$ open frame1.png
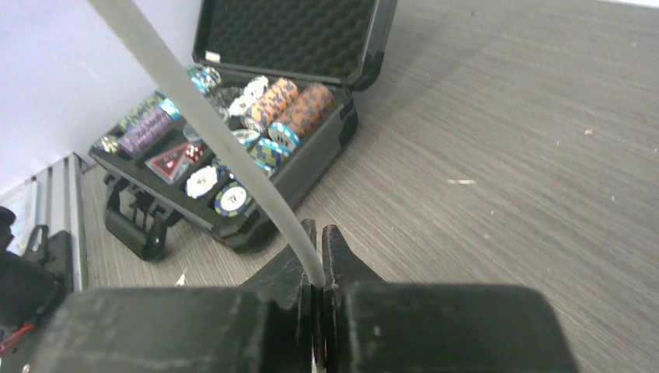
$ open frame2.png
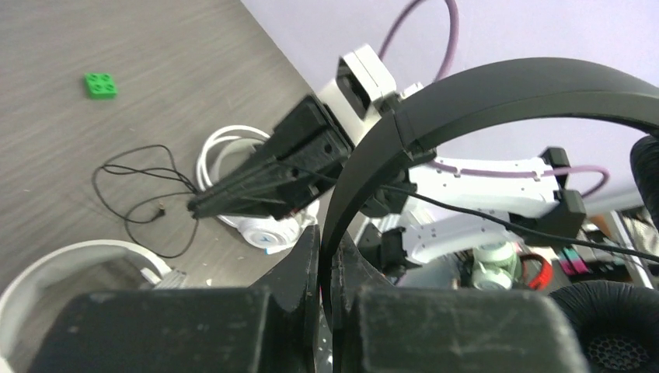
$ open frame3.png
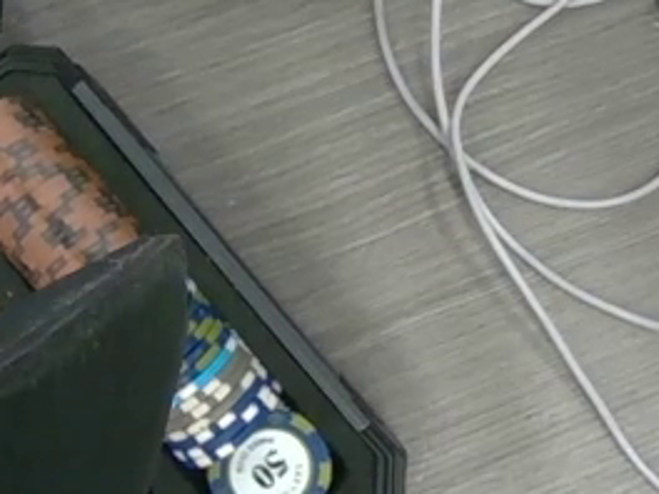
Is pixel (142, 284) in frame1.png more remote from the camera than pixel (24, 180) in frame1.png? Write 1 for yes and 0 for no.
0
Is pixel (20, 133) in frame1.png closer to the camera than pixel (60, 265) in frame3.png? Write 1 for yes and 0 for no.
0
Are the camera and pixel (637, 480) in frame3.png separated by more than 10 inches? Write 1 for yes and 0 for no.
1
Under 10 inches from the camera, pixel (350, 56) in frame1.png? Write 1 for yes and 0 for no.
0
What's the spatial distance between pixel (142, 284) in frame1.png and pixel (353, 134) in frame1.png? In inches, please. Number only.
11.1
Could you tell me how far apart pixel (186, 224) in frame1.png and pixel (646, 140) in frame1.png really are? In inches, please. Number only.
18.0
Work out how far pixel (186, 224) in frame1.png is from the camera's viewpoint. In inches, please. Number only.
15.4
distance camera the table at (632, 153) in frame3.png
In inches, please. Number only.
16.7
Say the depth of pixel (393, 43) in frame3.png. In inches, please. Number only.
17.3
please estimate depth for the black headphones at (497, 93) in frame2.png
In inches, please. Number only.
3.2
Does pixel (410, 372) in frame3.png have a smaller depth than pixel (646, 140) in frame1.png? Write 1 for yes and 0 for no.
0
